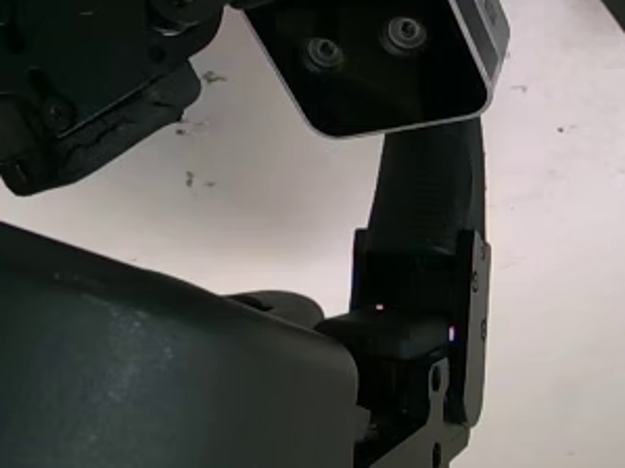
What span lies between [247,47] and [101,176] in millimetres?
61

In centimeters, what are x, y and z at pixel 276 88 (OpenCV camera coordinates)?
(-1.0, -4.0, 22.2)

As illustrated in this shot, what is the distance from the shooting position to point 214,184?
25.0 cm

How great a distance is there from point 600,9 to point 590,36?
0.034 feet

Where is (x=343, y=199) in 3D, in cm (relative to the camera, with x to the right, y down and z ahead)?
(1.0, -1.2, 27.2)

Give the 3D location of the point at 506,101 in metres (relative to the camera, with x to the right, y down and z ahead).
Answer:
(0.059, -0.041, 0.250)

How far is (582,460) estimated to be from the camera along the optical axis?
601 millimetres

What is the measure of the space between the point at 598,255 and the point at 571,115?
10.3 centimetres

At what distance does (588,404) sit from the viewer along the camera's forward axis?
19.78 inches

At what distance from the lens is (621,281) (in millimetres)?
375

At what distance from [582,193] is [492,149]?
55mm

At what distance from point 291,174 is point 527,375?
24.0cm

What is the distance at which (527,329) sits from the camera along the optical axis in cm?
39.3

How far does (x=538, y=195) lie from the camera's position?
299 millimetres

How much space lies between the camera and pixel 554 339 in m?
0.41

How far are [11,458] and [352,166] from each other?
20.4 cm

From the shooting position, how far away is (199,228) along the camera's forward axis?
0.27 metres

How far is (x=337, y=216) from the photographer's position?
27.9 centimetres
